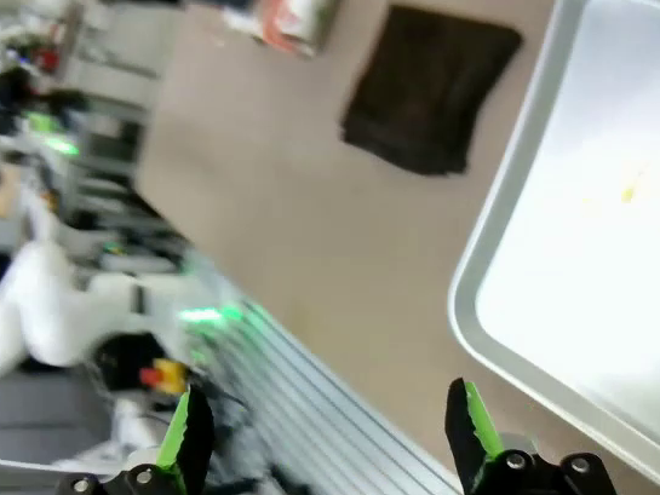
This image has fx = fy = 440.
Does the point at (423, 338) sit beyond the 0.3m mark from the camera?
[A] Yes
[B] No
A
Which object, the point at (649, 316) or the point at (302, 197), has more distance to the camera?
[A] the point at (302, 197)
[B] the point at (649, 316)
A
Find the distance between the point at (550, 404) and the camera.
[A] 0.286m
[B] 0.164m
A
